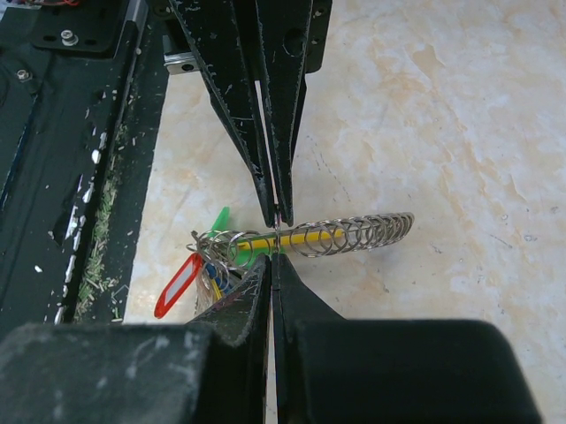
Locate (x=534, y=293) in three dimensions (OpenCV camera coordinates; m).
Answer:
(0.193, 0.061, 0.263)

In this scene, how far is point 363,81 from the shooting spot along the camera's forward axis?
321 mm

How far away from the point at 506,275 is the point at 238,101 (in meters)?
0.251

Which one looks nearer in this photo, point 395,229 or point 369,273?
point 395,229

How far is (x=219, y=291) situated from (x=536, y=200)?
275 mm

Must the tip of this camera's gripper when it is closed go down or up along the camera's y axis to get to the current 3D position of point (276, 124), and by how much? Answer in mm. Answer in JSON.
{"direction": "up", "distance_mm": 55}

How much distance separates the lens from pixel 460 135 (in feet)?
1.011

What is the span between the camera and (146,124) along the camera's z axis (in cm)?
30.9

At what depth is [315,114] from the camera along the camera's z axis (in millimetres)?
306

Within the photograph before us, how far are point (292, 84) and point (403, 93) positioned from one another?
23.0cm

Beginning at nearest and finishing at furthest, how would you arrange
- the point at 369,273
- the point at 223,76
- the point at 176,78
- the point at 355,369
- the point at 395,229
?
the point at 355,369 < the point at 223,76 < the point at 395,229 < the point at 369,273 < the point at 176,78

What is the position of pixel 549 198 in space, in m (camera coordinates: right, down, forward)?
(0.228, -0.014, 0.292)

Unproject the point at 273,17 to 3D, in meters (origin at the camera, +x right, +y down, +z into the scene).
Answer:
(-0.003, -0.065, 0.113)

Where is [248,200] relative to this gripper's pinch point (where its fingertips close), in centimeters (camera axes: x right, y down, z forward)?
(-2.4, -3.2, 12.5)

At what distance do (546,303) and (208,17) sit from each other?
0.987 feet

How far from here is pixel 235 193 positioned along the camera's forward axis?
0.276m

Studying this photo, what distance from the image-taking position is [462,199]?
0.287m

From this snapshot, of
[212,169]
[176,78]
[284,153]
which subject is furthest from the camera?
[176,78]

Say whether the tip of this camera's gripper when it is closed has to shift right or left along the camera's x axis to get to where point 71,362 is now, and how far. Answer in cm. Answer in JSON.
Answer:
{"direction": "left", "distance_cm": 1.6}

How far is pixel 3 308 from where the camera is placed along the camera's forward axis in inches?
9.19

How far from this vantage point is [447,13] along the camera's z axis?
0.359 metres

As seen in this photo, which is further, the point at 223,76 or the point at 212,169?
the point at 212,169

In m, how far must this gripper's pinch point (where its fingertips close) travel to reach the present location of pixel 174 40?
0.114

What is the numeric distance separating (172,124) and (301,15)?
205 millimetres

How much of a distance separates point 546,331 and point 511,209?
3.81 inches

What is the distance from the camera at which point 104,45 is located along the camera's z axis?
0.996ft

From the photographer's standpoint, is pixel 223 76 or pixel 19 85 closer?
pixel 223 76
